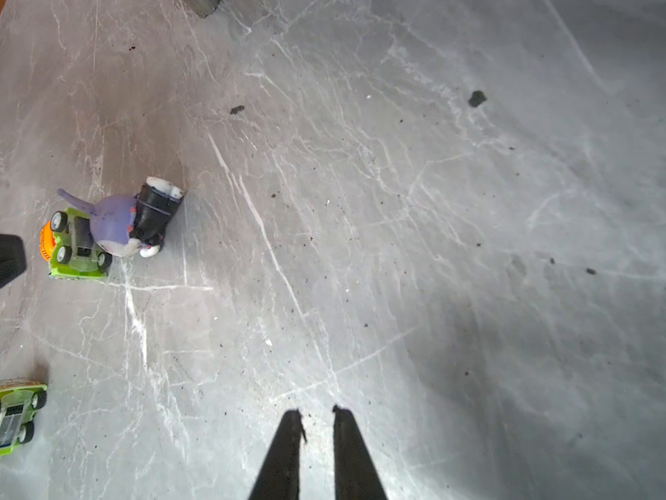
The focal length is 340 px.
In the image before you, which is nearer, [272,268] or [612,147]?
[612,147]

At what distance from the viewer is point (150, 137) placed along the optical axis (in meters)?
0.228

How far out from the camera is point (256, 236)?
0.588ft

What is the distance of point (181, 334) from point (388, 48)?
17.9cm

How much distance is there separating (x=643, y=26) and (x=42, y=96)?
0.438 metres

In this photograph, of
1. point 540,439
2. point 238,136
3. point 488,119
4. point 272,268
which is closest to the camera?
point 540,439

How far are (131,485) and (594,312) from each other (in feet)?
0.765

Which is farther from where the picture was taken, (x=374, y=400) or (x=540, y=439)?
(x=374, y=400)

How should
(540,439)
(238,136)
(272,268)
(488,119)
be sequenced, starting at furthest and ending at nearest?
(238,136)
(272,268)
(488,119)
(540,439)

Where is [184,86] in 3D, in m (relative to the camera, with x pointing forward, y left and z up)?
(0.222, 0.102, 0.105)

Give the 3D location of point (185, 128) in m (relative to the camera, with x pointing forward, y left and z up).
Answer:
(0.215, 0.098, 0.075)

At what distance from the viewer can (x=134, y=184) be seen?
0.746 ft

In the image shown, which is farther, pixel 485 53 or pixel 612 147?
pixel 485 53

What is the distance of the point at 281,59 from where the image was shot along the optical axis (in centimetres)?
19.1

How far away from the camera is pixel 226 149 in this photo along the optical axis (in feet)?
0.647

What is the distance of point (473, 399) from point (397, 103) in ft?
0.396

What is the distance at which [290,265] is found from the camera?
0.168 metres

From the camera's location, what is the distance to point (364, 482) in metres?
0.070

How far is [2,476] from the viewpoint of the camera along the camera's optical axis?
23.6 centimetres

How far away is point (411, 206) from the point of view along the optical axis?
149 mm

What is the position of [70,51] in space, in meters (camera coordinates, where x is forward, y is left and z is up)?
(0.297, 0.247, 0.175)

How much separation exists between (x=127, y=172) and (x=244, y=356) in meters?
0.157

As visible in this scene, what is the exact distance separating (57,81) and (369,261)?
13.69 inches
